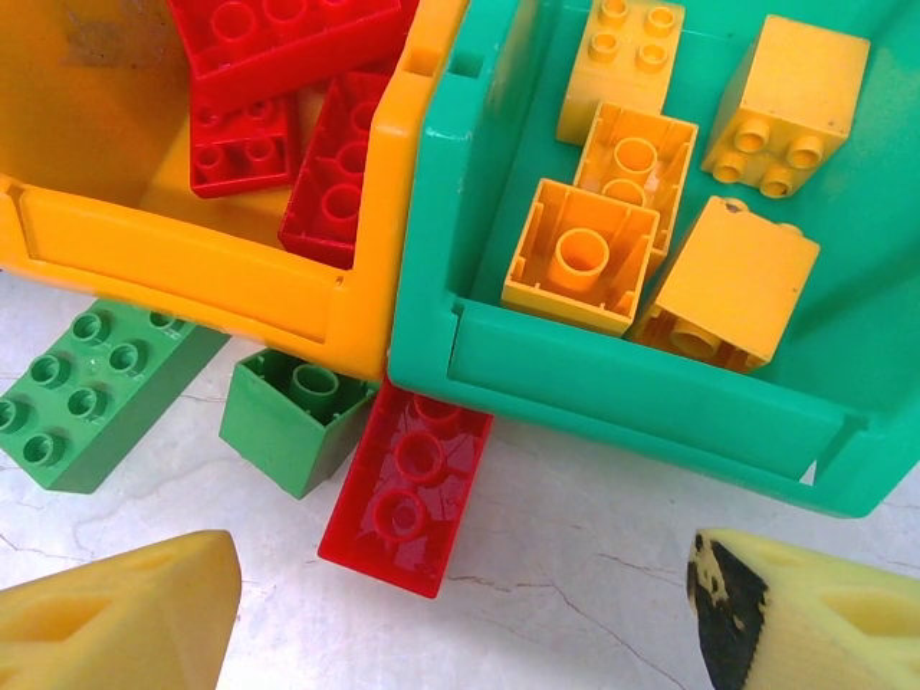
<question>Suppose the flat green brick located at (94, 390) gets bumped rightward in the photo. Does that move it toward the centre?
[A] yes
[B] no</question>
<answer>[A]</answer>
<question>Suppose a calibration error shifted a marker from the flat green brick located at (94, 390) to the red brick located at (406, 490). In which direction is the shift, right or left?
[A] left
[B] right</question>
<answer>[B]</answer>
